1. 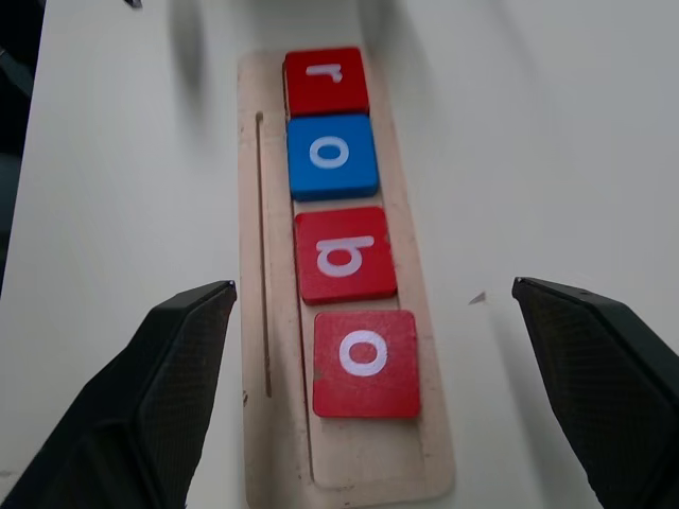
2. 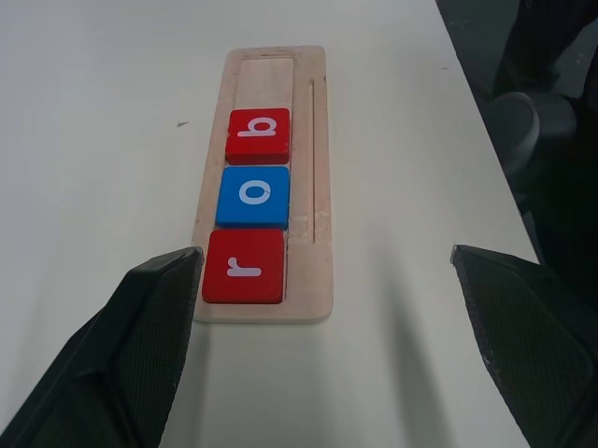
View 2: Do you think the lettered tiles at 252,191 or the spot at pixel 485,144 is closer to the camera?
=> The lettered tiles at 252,191.
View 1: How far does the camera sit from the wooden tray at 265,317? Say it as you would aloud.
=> Thirteen centimetres.
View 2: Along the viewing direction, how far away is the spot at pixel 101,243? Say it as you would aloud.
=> Fifteen centimetres.
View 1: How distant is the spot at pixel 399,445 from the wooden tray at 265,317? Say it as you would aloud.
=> Five centimetres.
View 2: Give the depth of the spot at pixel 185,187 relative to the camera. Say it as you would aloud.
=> Seventeen centimetres.
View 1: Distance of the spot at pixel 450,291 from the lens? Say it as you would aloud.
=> Fourteen centimetres.
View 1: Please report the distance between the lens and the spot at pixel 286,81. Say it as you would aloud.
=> Fifteen centimetres.
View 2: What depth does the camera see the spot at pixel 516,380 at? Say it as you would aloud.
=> Eight centimetres.
